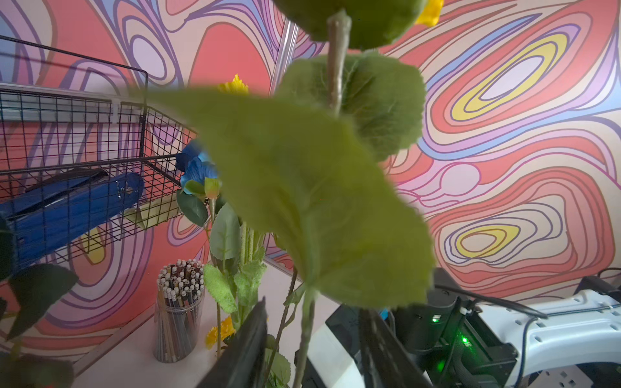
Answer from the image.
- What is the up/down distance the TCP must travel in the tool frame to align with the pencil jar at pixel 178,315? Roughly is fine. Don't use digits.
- Twenty-nine centimetres down.
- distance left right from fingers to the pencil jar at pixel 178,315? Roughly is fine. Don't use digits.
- Twenty-five centimetres left.
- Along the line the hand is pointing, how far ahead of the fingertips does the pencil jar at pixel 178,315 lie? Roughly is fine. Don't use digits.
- Twenty centimetres.
